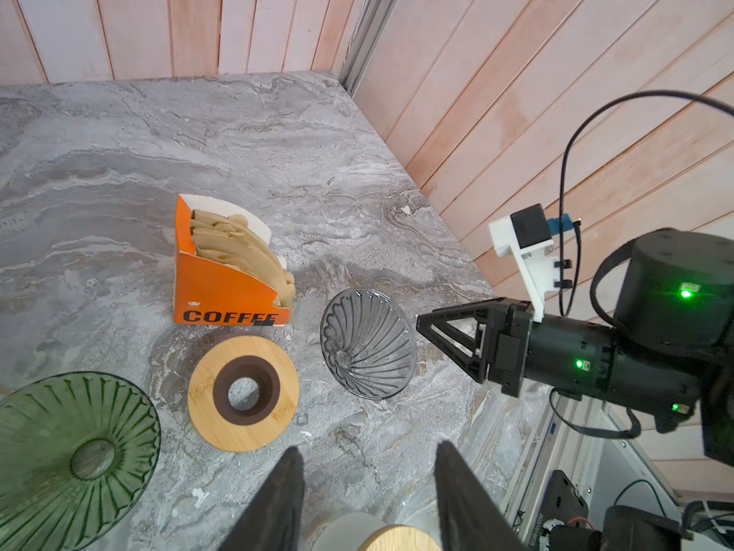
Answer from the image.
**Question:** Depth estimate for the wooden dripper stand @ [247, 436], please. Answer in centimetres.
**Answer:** 27.5 centimetres

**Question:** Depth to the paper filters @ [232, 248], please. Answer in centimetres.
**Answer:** 28.0 centimetres

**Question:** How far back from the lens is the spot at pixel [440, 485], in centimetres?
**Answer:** 8.6 centimetres

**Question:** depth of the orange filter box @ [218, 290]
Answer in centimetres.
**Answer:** 27.3 centimetres

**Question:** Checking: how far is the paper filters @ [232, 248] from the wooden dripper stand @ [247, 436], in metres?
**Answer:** 0.159 metres

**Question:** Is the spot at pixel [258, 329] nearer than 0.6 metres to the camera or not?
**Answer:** Yes

